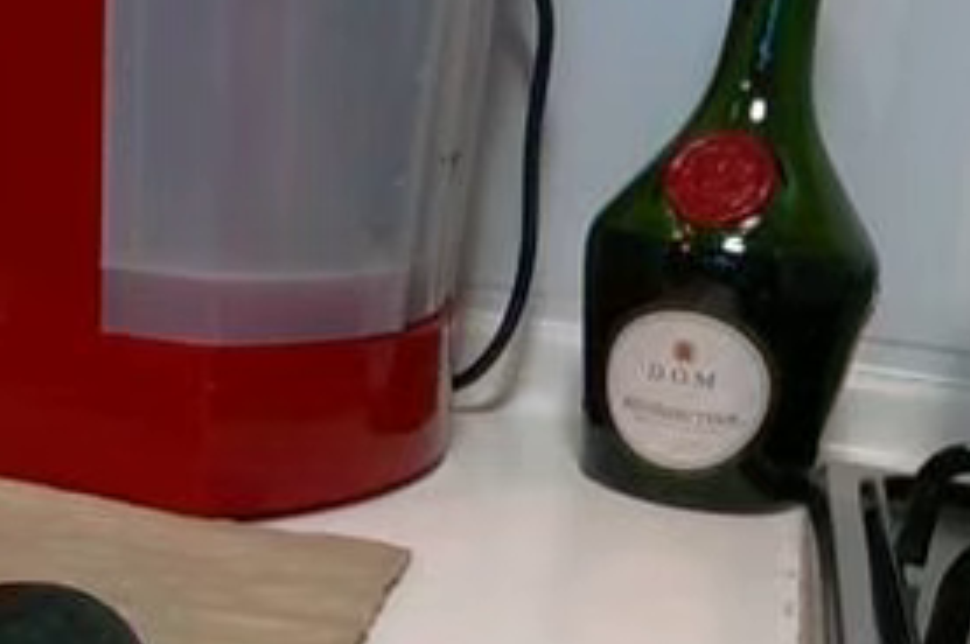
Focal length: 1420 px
width (the red lid seen at (719, 180)):
3.6 centimeters.
the red lid seen at (719, 180) depth value:
45.2 centimeters.
